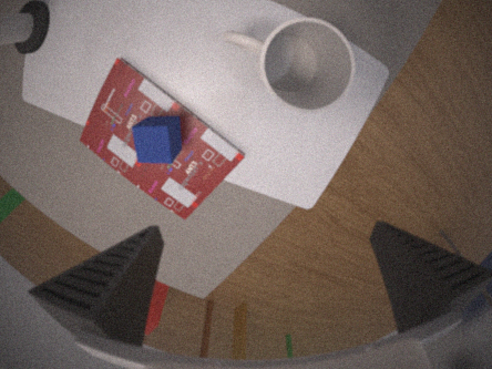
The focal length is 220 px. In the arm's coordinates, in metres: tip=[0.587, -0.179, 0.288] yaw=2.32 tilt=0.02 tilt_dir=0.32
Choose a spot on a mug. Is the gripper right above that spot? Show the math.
Mug: pixel (301, 63)
Spot straight below the gripper: (257, 118)
Offset right in the image ≈ 0.051 m
Offset up in the image ≈ 0.069 m
Image right, in the arm's axes = (cos(yaw), sin(yaw)) = (cos(2.32), sin(2.32)) = (-0.681, 0.732)
Image up, in the arm's axes = (-sin(yaw), cos(yaw)) = (-0.732, -0.681)
Move = offset right × image right + offset up × image up = 0.051 × (-0.681, 0.732) + 0.069 × (-0.732, -0.681) = (-0.085, -0.010) m
New position = tip + move = (0.587, -0.179) + (-0.085, -0.010) = (0.502, -0.189) m
Length of the move = √((-0.085)² + (-0.010)²) = 0.086 m
Lined up (within 0.02 m)? 0.086 ≥ 0.02, so no
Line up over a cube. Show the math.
Cube: pixel (157, 140)
Spot straight below the gripper: (257, 118)
Offset right in the image ≈ -0.108 m
Offset up in the image ≈ -0.006 m
Image right, in the arm's axes = (cos(yaw), sin(yaw)) = (cos(2.32), sin(2.32)) = (-0.681, 0.732)
Image up, in the arm's axes = (-sin(yaw), cos(yaw)) = (-0.732, -0.681)
Move = offset right × image right + offset up × image up = -0.108 × (-0.681, 0.732) + (-0.006) × (-0.732, -0.681) = (0.078, -0.075) m
New position = tip + move = (0.587, -0.179) + (0.078, -0.075) = (0.665, -0.254) m
Length of the move = √(0.078² + (-0.075)²) = 0.108 m
Already lined up (within 0.02 m)? 0.108 ≥ 0.02, so no
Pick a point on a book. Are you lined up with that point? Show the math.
Book: pixel (161, 182)
Spot straight below the gripper: (257, 118)
Offset right in the image ≈ -0.136 m
Offset up in the image ≈ -0.084 m
Image right, in the arm's axes = (cos(yaw), sin(yaw)) = (cos(2.32), sin(2.32)) = (-0.681, 0.732)
Image up, in the arm's axes = (-sin(yaw), cos(yaw)) = (-0.732, -0.681)
Move = offset right × image right + offset up × image up = -0.136 × (-0.681, 0.732) + (-0.084) × (-0.732, -0.681) = (0.154, -0.042) m
New position = tip + move = (0.587, -0.179) + (0.154, -0.042) = (0.741, -0.221) m
Length of the move = √(0.154² + (-0.042)²) = 0.160 m
Lined up (within 0.02 m)? 0.160 ≥ 0.02, so no
